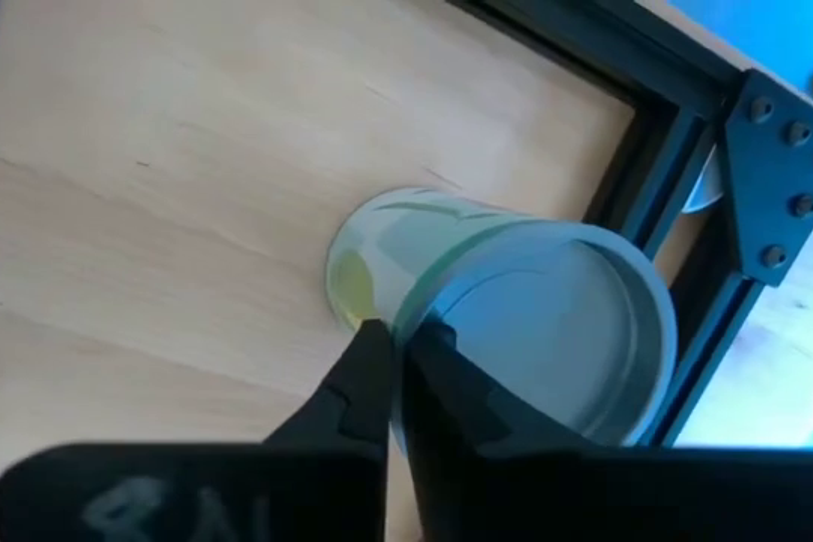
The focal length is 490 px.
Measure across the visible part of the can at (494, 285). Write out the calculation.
Physical size ≈ 10.2 cm
Edges: (349, 218), (672, 368)
Apparent size = √((672 - 349)² + (368 - 218)²) = 356 px
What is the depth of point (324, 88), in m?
0.159
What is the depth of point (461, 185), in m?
0.177
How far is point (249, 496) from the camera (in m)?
0.033
